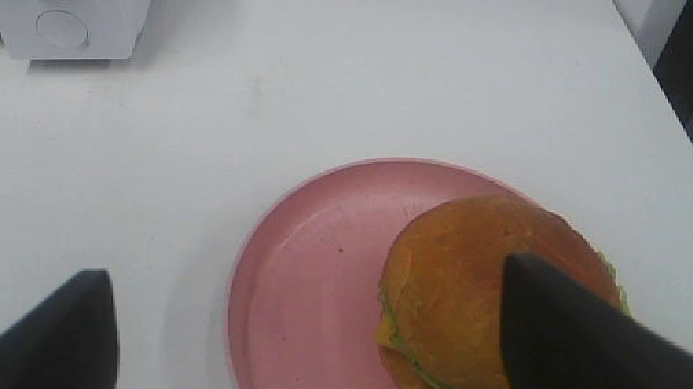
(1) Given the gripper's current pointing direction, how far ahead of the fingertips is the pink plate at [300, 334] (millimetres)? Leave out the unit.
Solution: 221
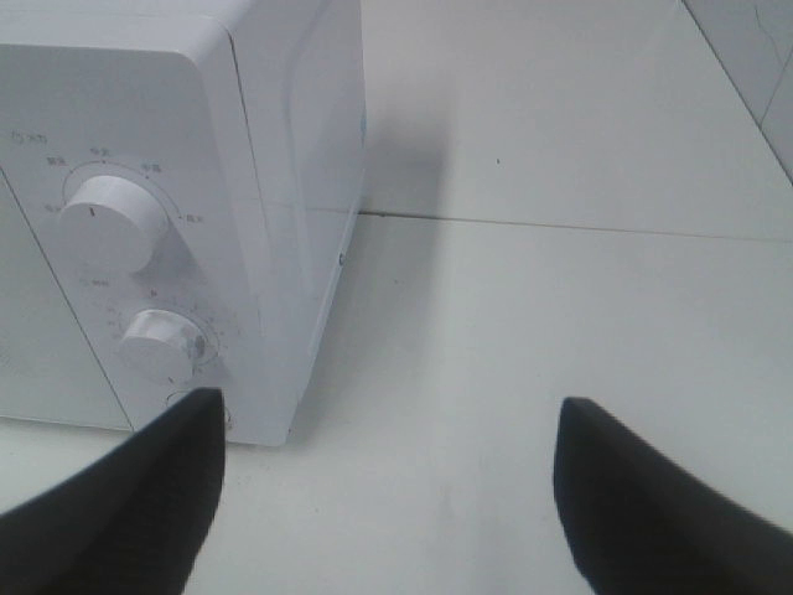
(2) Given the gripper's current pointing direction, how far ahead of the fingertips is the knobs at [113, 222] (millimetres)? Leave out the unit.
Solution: 139
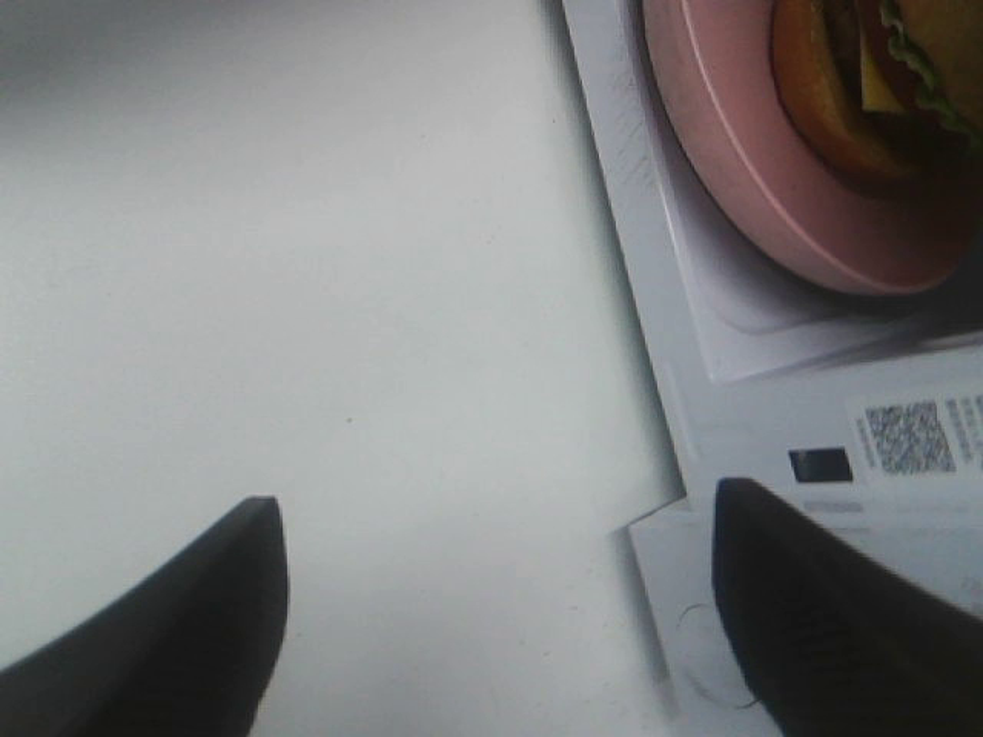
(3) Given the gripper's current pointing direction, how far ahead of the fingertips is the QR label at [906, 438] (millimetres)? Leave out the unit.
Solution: 90
